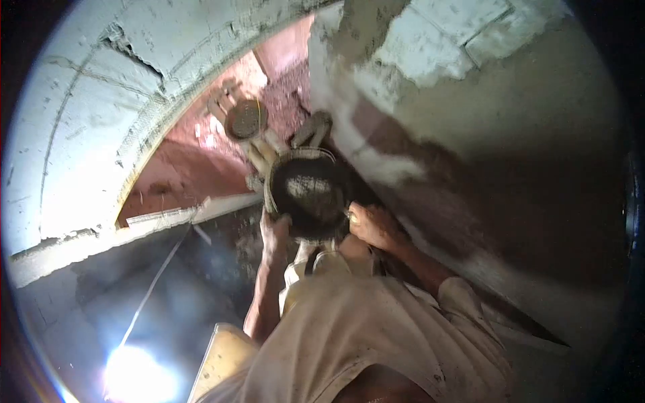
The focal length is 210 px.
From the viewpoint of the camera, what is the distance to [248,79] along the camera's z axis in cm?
251.1

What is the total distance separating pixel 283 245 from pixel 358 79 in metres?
0.699

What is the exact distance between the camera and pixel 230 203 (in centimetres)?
116.7

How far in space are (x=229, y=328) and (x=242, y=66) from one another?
3.343 metres

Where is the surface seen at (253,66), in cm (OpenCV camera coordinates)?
(-98.7, -200.7, 236.7)

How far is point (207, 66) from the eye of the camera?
12.81 inches

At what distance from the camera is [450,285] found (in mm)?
305

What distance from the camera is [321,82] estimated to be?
1.055 meters

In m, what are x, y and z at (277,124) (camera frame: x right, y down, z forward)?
(-0.606, -1.097, 2.593)

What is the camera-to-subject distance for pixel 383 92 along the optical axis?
2.195 feet

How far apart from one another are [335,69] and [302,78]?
2.265 m

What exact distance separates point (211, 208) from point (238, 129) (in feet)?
1.722

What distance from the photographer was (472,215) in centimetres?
73.4

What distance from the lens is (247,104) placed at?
115.6 cm

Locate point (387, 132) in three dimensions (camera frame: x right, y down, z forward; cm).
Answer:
(31.9, -35.9, 92.9)

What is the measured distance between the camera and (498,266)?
81.6cm

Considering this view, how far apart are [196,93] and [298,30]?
2.327 m
